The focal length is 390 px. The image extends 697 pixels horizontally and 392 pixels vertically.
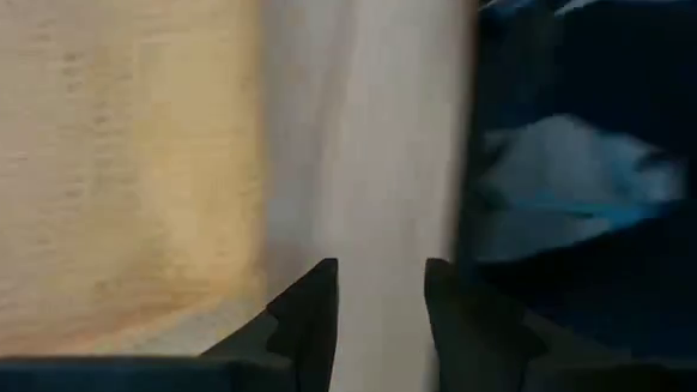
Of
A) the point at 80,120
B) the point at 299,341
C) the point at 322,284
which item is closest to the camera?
the point at 299,341

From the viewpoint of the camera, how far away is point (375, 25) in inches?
7.69

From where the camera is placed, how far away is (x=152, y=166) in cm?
16.1

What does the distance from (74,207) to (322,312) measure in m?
0.131

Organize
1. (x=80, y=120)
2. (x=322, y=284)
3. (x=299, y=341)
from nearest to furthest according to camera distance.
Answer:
(x=299, y=341) → (x=322, y=284) → (x=80, y=120)

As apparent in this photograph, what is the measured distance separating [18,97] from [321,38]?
0.415 ft

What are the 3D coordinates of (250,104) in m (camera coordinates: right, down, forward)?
(-0.044, -0.041, 0.175)

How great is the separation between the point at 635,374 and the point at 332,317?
6.0 centimetres

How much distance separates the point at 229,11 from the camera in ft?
0.573

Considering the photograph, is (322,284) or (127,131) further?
(127,131)

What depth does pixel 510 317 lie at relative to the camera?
0.231 ft

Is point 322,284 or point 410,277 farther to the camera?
point 410,277

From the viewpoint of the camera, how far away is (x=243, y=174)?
17.2 centimetres

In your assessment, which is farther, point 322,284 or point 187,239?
point 187,239

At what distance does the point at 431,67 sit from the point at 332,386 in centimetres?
16.6

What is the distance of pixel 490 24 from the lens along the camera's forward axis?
0.215 meters

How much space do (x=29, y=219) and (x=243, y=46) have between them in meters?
0.112

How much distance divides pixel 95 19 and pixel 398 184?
149 millimetres

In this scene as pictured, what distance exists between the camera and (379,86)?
194 millimetres

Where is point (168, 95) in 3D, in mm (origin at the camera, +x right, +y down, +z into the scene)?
(-77, -43, 165)

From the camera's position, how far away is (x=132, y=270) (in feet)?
0.513

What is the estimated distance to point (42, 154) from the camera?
15.0 cm

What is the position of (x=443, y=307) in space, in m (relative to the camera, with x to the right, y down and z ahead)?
(0.022, 0.026, 0.089)
